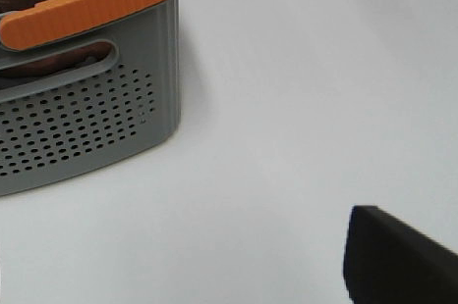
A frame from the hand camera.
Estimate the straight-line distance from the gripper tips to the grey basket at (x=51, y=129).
~27.5 cm
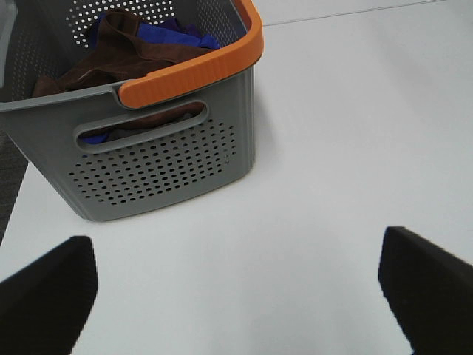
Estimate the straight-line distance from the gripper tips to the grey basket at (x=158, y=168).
~27.3 cm
